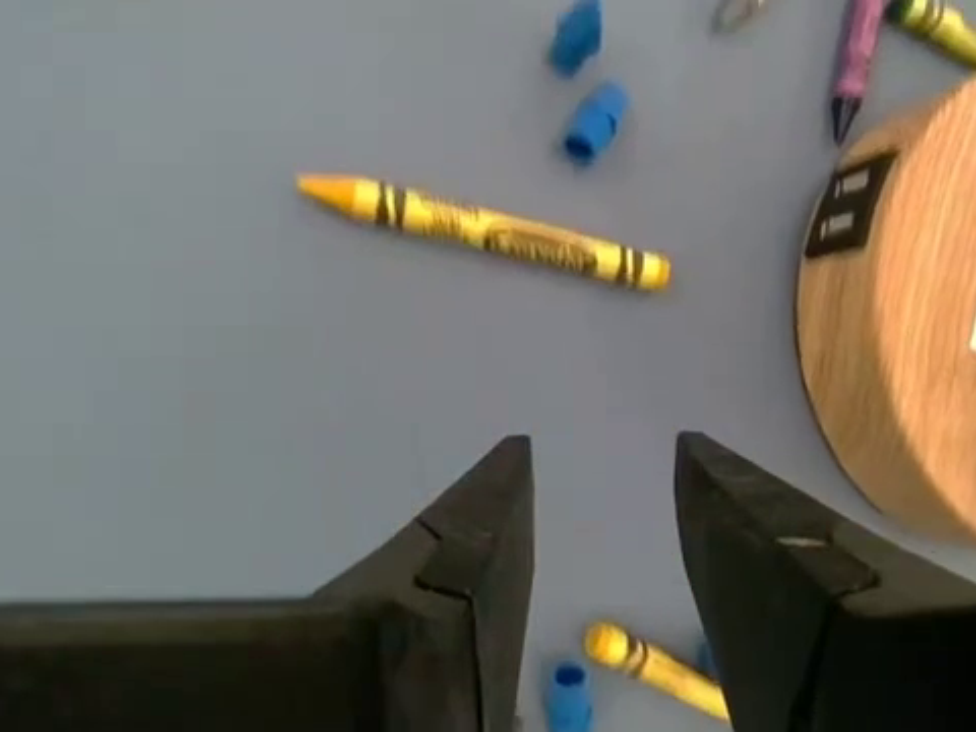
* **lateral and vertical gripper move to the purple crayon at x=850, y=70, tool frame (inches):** 3.1 right, 2.7 up
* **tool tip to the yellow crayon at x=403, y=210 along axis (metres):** 0.062
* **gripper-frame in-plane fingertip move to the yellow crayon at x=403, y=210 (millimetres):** 42 left, 34 up
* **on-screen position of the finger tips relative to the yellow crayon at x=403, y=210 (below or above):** below
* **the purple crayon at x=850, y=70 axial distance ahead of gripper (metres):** 0.110
